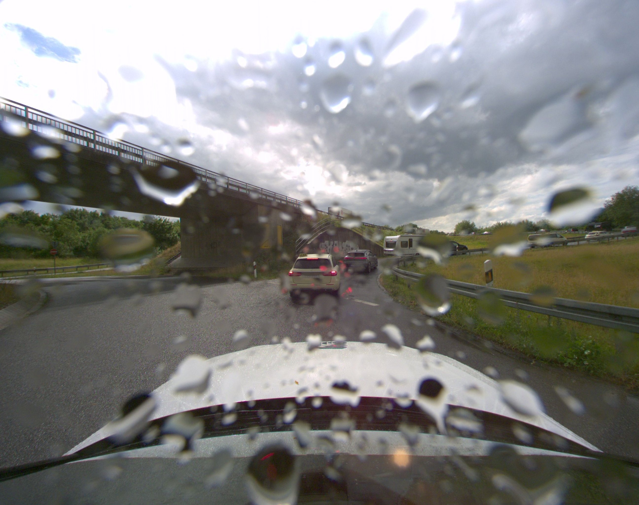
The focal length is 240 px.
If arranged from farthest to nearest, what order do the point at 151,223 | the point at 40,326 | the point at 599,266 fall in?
the point at 151,223 → the point at 599,266 → the point at 40,326

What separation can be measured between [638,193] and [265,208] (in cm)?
9568

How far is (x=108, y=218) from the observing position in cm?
7513

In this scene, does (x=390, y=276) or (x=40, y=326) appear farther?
(x=390, y=276)

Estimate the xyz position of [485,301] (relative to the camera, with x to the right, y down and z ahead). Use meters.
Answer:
(3.44, 1.05, 5.11)

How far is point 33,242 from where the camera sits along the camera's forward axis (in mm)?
44604

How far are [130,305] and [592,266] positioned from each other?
2618 centimetres

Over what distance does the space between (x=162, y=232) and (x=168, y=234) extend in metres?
3.29

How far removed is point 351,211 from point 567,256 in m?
37.5

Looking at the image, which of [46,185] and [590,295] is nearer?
[590,295]

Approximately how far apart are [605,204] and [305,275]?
97.7 metres

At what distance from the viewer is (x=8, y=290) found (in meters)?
7.94

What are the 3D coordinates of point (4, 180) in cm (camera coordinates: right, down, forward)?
(-1512, -328, 1132)

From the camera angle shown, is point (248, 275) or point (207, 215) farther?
point (207, 215)

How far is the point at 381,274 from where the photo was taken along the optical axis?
13.4 meters

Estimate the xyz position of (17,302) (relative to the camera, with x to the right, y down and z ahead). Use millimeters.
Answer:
(-8550, 1407, 6668)

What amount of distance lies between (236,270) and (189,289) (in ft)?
29.3

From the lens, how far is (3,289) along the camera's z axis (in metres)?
7.84

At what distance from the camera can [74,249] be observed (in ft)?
163

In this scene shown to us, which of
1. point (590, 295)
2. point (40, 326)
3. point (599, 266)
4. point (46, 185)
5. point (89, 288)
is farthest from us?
point (599, 266)

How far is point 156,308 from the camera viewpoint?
22.1ft

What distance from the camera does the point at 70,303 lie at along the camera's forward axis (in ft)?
25.4

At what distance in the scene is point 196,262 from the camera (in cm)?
2559
